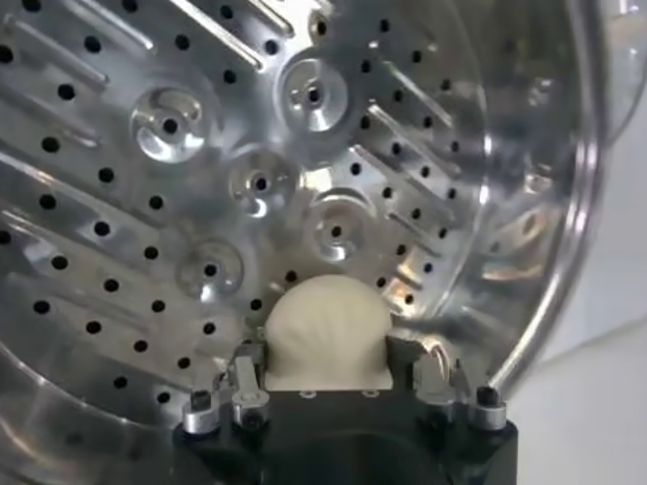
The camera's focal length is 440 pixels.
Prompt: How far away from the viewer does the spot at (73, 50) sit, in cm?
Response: It's 17.8cm away.

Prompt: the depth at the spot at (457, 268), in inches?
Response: 11.0in or so.

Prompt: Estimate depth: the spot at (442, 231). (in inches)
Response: Roughly 10.8in from the viewpoint.

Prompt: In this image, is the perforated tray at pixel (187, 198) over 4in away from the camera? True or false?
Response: true

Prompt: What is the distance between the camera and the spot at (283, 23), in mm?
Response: Approximately 207mm.

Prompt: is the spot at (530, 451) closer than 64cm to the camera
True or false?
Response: true

